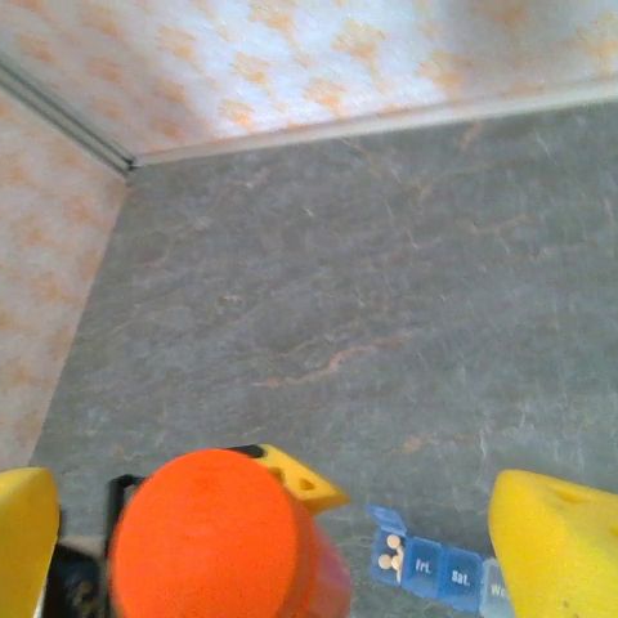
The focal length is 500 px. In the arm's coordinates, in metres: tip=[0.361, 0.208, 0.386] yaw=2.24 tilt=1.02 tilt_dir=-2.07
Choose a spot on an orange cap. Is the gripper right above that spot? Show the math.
Orange cap: pixel (211, 541)
Where the gripper would land: (538, 533)
Offset right in the picture: about -0.034 m
Offset up in the picture: about -0.008 m
Picture right, in the arm's axes = (cos(yaw), sin(yaw)) = (cos(2.24), sin(2.24)) = (-0.620, 0.784)
Picture up, in the arm's axes = (-sin(yaw), cos(yaw)) = (-0.784, -0.620)
Move = offset right * picture right + offset up * picture up = -0.034 * (-0.620, 0.784) + (-0.008) * (-0.784, -0.620) = (0.027, -0.022) m
New position = tip + move = (0.361, 0.208) + (0.027, -0.022) = (0.388, 0.186) m
Length of the move = sqrt(0.027^2 + (-0.022)^2) = 0.035 m
Lined up (within 0.02 m)? 0.035 >= 0.02, so no
